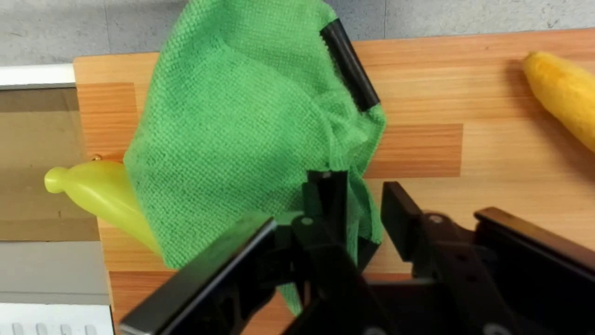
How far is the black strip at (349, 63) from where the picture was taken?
About 6.8 inches.

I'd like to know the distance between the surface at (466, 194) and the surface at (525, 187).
Approximately 1.2 inches.

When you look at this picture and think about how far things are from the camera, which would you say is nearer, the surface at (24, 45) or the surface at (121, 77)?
The closer one is the surface at (121, 77).

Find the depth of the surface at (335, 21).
The depth is 6.9 inches.

